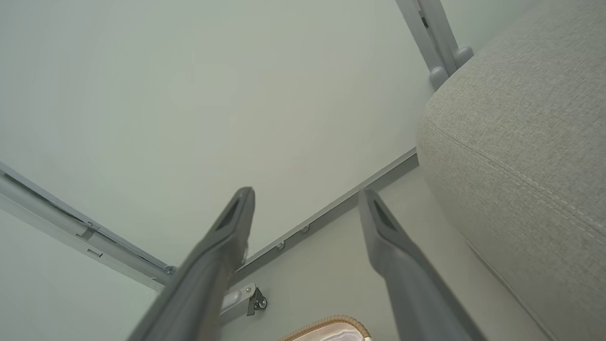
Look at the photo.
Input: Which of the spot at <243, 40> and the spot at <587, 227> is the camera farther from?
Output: spot at <243, 40>
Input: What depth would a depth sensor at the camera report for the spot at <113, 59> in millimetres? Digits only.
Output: 534
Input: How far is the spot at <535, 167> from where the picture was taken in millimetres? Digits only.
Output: 220
